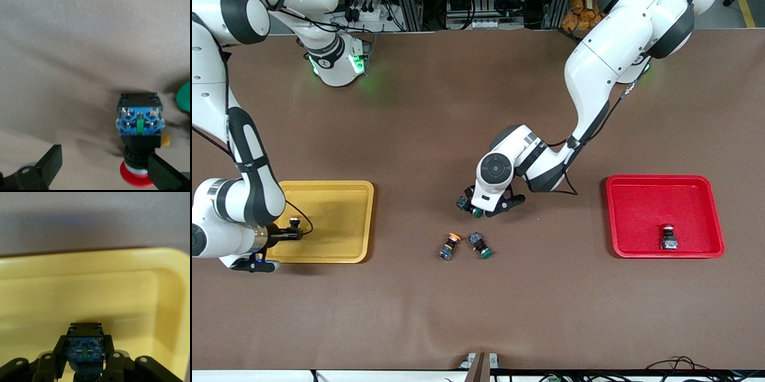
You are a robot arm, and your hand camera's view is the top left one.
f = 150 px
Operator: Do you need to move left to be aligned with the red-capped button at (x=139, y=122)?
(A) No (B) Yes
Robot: A
